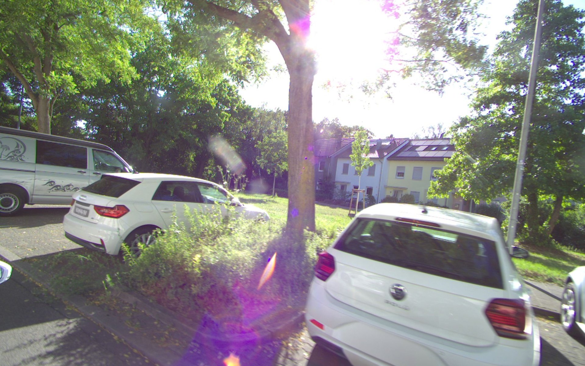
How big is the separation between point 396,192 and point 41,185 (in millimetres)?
35141

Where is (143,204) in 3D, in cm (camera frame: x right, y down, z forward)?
(-230, 20, 459)

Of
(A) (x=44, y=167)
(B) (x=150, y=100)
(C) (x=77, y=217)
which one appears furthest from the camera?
(B) (x=150, y=100)

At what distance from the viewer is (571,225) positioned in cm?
1851

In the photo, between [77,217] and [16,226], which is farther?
[16,226]

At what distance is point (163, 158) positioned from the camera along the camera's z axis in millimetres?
42717

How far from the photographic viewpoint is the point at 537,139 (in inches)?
448

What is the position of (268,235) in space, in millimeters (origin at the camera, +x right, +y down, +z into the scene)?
(-431, 747, 5216)

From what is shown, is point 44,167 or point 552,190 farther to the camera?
point 552,190

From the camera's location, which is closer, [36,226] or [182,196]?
[182,196]

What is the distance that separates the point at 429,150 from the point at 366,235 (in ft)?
121

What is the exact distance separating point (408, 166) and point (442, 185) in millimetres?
21273

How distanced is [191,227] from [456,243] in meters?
4.20

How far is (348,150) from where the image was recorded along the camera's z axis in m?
43.2

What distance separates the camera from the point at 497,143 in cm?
1362

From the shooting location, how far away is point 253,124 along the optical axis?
1771 inches

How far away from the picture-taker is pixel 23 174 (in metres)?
7.24

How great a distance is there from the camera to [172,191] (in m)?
5.19

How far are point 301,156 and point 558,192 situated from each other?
11.6 m

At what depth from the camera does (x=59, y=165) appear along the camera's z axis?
310 inches

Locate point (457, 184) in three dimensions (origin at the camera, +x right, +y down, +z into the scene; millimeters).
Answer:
(9073, -379, 16705)

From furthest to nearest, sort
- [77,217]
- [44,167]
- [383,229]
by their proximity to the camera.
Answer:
[44,167] > [77,217] > [383,229]

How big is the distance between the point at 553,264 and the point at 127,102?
3270 cm
